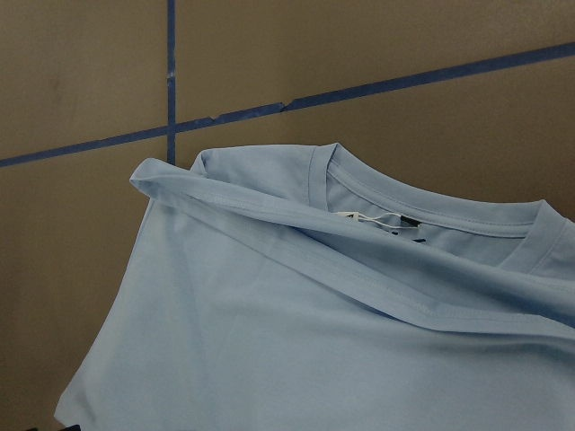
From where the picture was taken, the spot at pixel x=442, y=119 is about 0.327 metres away.
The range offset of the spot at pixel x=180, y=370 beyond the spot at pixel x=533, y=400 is 0.105 metres.
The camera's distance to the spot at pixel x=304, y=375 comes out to 0.344 metres.
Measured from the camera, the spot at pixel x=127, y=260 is 0.431 metres away.
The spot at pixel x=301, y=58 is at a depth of 0.382 metres.
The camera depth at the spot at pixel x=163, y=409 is 0.386 metres.
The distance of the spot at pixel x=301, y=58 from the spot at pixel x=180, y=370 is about 0.309 metres.
